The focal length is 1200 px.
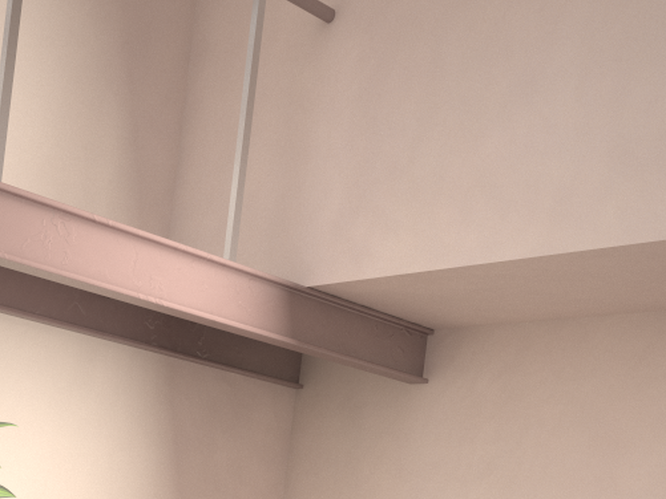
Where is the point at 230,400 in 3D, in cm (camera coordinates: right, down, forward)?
(-41, 60, 491)

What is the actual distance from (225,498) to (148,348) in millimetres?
717

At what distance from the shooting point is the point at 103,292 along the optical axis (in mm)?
3716

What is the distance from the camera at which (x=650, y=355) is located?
13.2 ft

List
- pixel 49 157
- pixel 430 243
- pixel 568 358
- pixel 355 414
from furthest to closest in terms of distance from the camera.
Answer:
1. pixel 355 414
2. pixel 49 157
3. pixel 568 358
4. pixel 430 243

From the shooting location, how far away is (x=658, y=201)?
3.37m

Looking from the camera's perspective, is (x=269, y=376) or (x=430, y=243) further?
(x=269, y=376)

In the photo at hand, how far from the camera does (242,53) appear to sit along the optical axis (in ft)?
15.9

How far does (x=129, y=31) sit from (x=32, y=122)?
59 centimetres

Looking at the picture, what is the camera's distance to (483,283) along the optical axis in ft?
13.0

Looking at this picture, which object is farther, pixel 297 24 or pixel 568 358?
pixel 297 24

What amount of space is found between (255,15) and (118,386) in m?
1.38

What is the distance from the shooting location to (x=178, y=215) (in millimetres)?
4899

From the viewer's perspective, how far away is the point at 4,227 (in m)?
3.48

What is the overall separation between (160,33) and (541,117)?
185 centimetres

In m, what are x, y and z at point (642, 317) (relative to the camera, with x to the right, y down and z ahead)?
(1.02, 0.23, 4.09)

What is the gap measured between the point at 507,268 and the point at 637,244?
48 centimetres

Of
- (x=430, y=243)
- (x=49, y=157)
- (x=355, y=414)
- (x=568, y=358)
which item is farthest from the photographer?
(x=355, y=414)

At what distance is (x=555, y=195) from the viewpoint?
3.62 m

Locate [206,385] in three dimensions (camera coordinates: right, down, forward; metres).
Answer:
(-0.50, 0.53, 4.83)

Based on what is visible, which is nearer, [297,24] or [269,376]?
[297,24]

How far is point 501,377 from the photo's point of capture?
4422 mm

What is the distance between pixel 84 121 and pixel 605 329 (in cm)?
205
